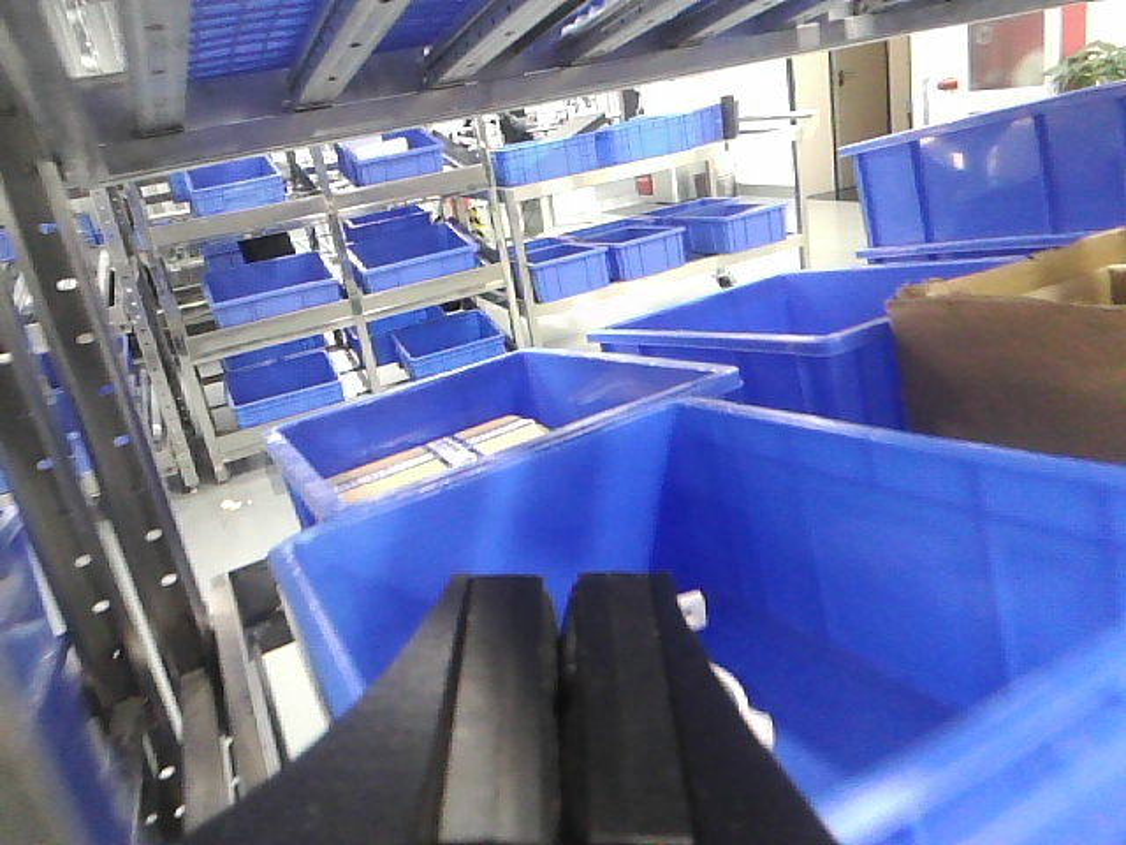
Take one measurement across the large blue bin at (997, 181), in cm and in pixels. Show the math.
Physical size ≈ 15.9 cm
Edge pixels: (982, 115), (1010, 237)
Size in the image = sqrt((1010 - 982)^2 + (237 - 115)^2) = 125 px
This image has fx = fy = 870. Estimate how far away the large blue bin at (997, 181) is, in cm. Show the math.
Distance from the camera = focal length * physical size / size in the image = 870 * 15.9 / 125 = 110.7 cm
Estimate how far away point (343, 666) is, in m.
0.399
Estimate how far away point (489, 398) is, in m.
1.126
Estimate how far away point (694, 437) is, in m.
0.661
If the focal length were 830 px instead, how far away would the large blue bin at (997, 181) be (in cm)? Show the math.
Distance from the camera = focal length * physical size / size in the image = 830 * 15.9 / 125 = 105.6 cm
